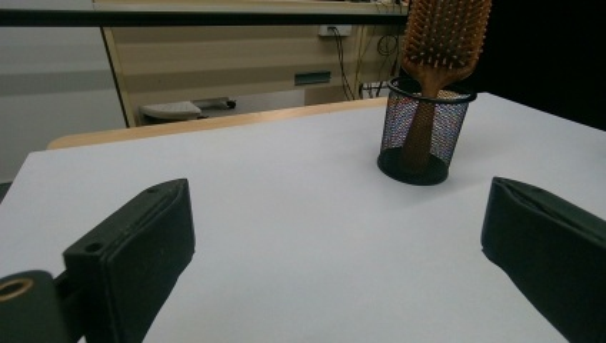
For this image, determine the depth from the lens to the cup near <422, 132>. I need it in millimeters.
~316 mm
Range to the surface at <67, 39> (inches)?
~42.4 in
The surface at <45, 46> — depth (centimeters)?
~105.4 cm
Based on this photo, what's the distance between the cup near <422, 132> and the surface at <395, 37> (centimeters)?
~153.9 cm
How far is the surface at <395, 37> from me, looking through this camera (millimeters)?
~1648 mm
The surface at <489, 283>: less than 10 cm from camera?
no
